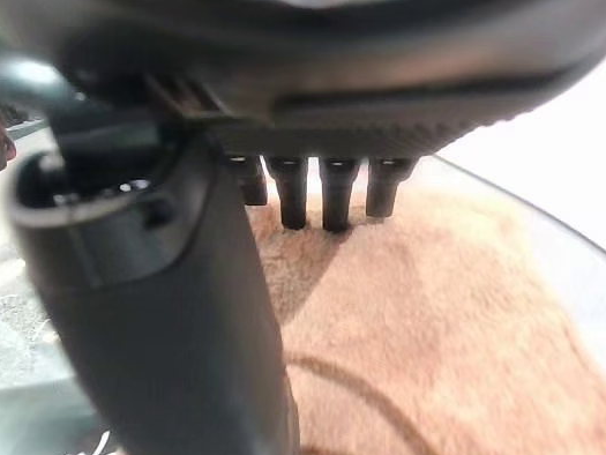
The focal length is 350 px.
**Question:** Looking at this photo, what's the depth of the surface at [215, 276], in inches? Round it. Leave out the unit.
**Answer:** 2

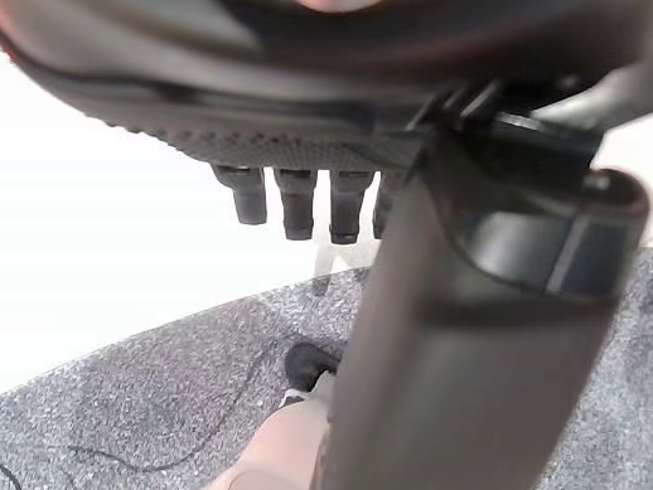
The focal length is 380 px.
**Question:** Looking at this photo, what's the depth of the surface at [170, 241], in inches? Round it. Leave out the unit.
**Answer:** 21

